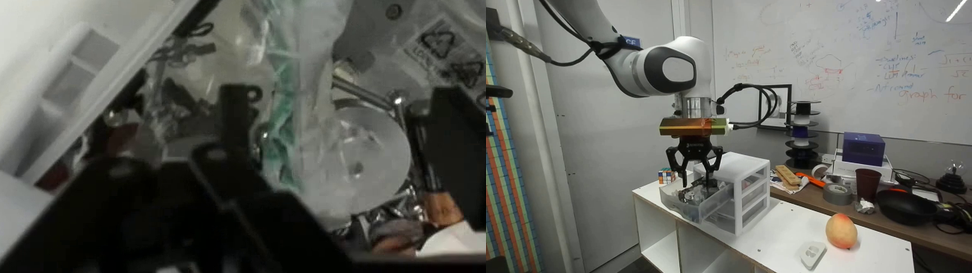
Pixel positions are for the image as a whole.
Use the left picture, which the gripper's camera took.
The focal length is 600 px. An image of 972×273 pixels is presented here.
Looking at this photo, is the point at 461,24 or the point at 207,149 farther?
the point at 461,24

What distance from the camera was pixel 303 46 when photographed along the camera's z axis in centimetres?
20.8

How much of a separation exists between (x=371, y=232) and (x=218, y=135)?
0.425 ft

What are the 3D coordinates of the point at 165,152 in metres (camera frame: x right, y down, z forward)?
(-0.027, 0.005, 0.210)

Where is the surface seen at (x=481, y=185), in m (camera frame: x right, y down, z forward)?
(0.053, 0.011, 0.136)

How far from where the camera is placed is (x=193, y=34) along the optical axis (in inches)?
8.20

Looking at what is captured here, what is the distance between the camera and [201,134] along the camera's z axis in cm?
21.4

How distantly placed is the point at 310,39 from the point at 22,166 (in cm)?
10.4

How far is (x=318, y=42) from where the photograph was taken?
0.208 m

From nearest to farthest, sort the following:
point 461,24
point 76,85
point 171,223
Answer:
point 171,223 < point 461,24 < point 76,85

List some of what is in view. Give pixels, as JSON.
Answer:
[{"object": "crumpled clear plastic bag", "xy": [328, 14]}, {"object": "clear disc", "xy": [380, 151]}]

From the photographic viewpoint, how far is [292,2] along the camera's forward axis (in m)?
0.200

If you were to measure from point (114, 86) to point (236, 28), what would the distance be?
0.178 ft

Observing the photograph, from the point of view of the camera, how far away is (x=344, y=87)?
0.711 feet

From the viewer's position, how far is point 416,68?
8.66 inches

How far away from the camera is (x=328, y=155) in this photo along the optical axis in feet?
0.739

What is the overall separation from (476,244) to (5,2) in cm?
25.4

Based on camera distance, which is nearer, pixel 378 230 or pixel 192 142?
pixel 192 142
